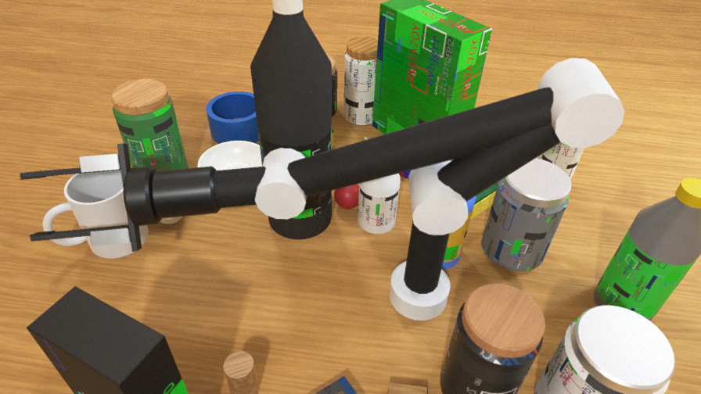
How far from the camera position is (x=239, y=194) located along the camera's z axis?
1.712 ft

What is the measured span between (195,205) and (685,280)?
0.60m

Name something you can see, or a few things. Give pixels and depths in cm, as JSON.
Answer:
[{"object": "bottle", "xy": [294, 105], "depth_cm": 53.6}, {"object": "jar", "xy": [149, 124], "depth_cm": 65.3}, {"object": "mug", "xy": [95, 212], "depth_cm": 59.1}]

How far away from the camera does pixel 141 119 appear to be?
646mm

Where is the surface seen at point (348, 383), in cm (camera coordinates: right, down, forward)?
(-0.2, 18.7, 50.7)

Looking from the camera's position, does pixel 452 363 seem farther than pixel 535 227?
No

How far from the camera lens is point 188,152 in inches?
31.91

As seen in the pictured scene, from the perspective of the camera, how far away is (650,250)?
518 millimetres

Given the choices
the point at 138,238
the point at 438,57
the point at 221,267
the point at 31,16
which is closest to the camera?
the point at 138,238

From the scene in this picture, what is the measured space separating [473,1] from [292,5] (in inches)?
36.94

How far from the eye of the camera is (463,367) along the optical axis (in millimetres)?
457

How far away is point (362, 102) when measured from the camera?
2.745 ft

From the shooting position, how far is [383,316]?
592 millimetres

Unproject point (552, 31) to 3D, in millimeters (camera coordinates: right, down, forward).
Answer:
(470, -384, 1177)

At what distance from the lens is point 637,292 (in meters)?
0.55

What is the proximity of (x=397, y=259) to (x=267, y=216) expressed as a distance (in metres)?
0.19

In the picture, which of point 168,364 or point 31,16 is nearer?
point 168,364

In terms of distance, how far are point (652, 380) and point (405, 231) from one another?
0.35m
